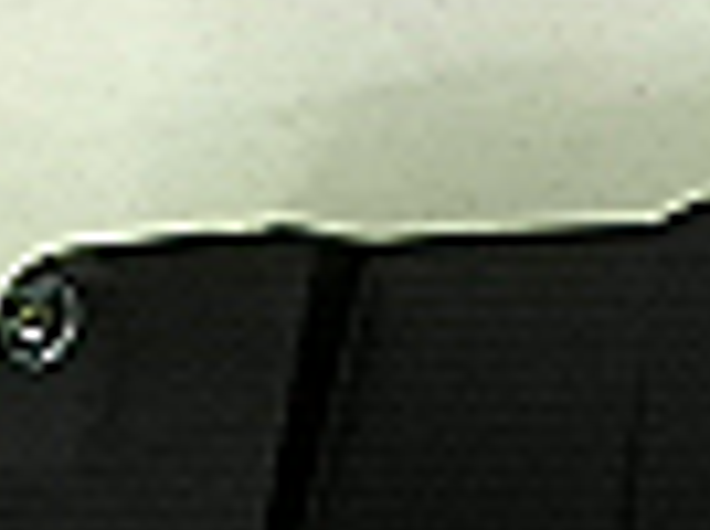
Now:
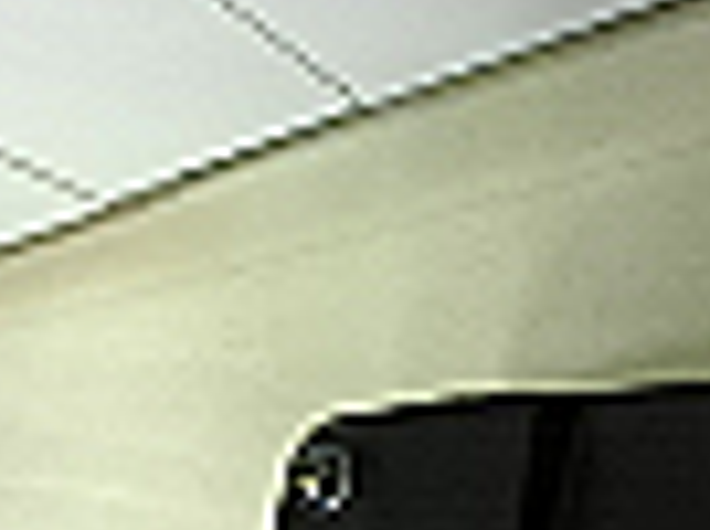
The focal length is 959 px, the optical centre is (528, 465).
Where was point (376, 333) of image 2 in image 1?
[111, 175]
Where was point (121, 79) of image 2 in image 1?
out of view
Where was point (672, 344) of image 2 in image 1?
[463, 207]
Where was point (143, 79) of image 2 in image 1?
out of view
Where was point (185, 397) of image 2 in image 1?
out of view
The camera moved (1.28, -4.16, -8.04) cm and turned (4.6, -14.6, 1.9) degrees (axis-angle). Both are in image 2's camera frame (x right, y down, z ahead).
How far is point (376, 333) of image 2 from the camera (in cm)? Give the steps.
In image 1: (111, 175)
Lens distortion: small
With the camera's turn undone = (111, 175) rotated by (-4.6, 14.6, -1.9) degrees = (376, 284)
Disparity in y = 284 − 333 = -49 px
Pixels from centre = 284 − 465 = -181 px
Depth = (focal length × move down − pixels from centre × move ahead) / disparity = (959 × (-4.16) − (-181) × (-8.04)) / (-49) = (-3989.44 − 1455.24) / (-49) = -5444.68 / (-49) = 111.1 cm
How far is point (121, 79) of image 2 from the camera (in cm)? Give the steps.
In image 1: out of view, so can't triangulate
Depth ≈ 102.1 cm
